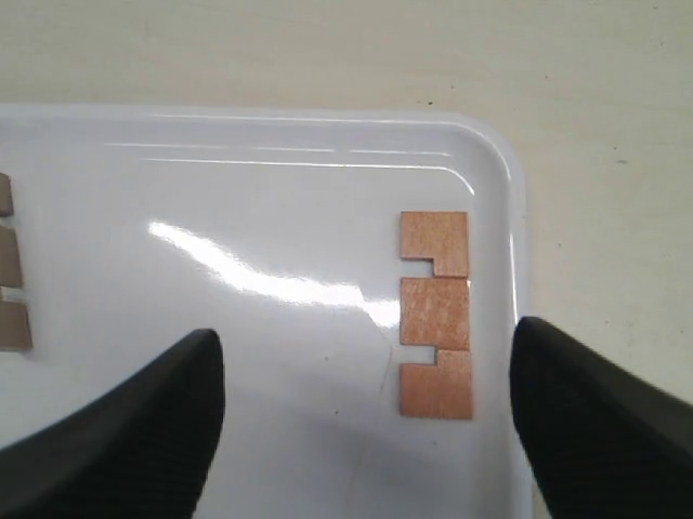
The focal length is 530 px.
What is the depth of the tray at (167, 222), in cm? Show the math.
Actual span ~ 19.4 cm
Opposite edges: (30, 311), (523, 311)
Span in the image = 523 - 30 = 493 px
Depth = focal length * actual span / span in the image = 530 * 19.4 / 493 = 20.9 cm
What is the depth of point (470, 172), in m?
0.213
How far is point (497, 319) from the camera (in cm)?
20.0
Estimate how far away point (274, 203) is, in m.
0.220
